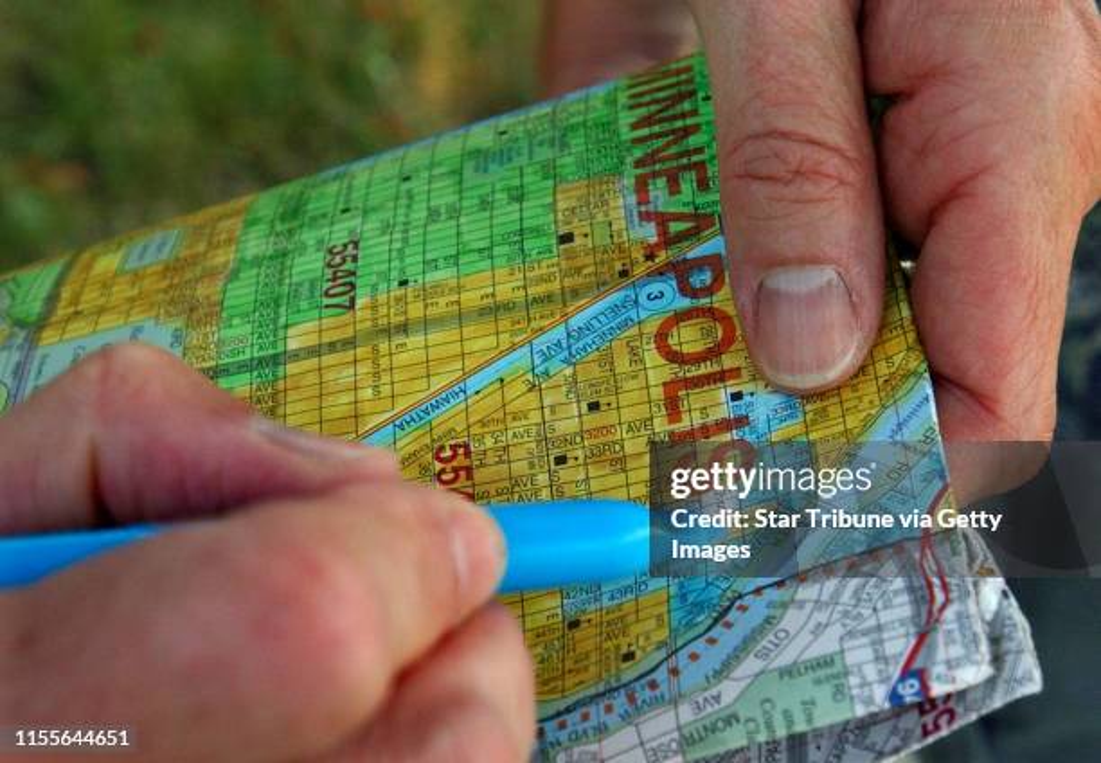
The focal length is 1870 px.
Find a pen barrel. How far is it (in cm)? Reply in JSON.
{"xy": [572, 542], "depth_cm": 25.2}
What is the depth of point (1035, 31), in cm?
30.5
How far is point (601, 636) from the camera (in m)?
0.281
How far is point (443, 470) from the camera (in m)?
0.300
